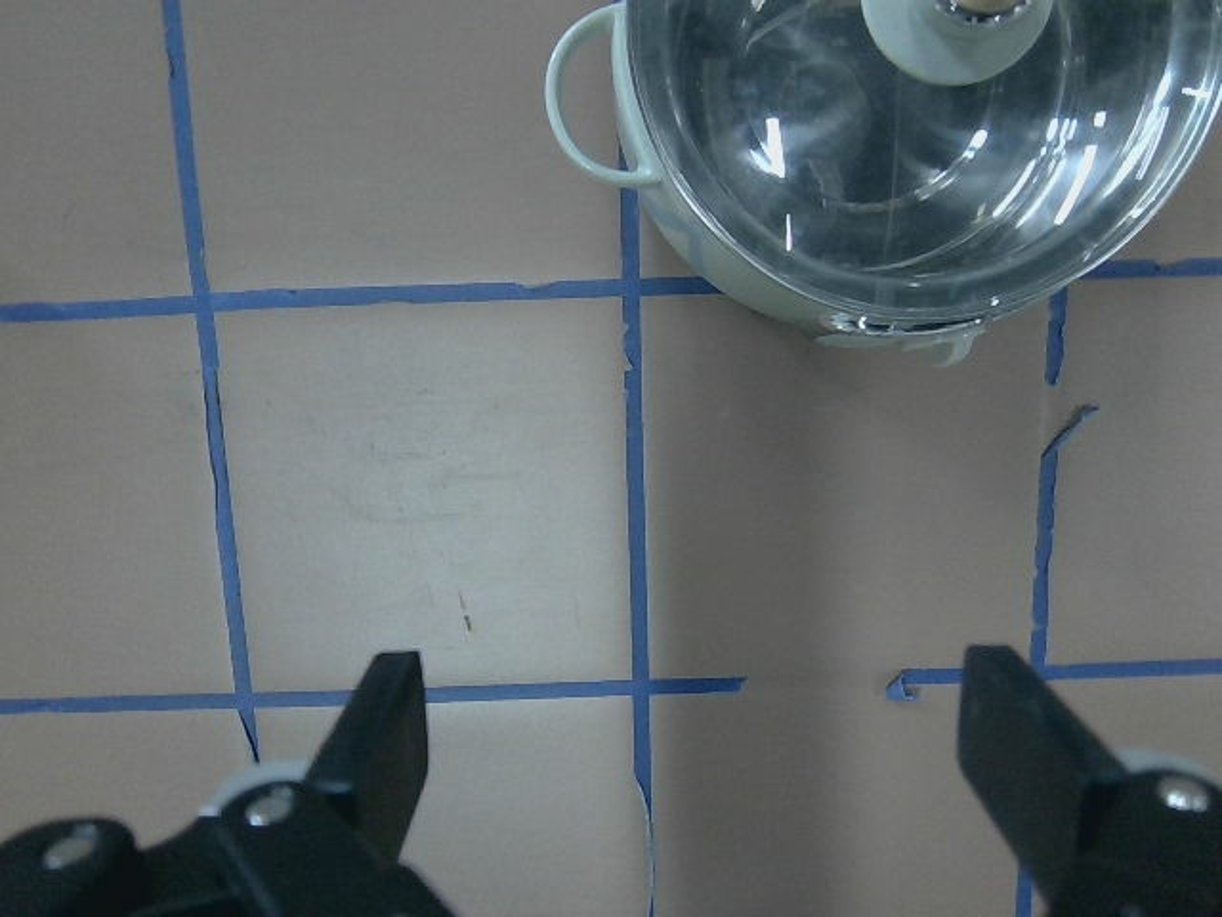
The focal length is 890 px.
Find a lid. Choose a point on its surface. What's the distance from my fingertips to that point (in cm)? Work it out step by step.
Where the fingertips would meet: at (690, 672), depth ≈ 15.9 cm
Lid: at (898, 195), depth ≈ 44.0 cm
Ahead = object depth − fingertip depth = 44.0 − 15.9 = 28.1 cm
Right of the fingertips ≈ 12.2 cm
Down from the fingertips ≈ -16.7 cm
Distance = √(ahead² + right² + down²) = √(28.1² + 12.2² + (-16.7)²) = 34.9 cm
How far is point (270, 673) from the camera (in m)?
0.534
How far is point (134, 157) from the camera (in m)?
0.483
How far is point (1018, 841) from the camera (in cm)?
12.3
